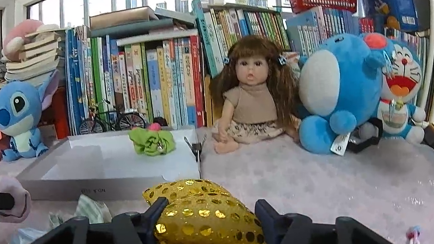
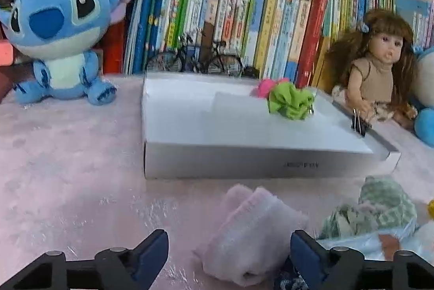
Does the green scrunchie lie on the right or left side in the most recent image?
Right.
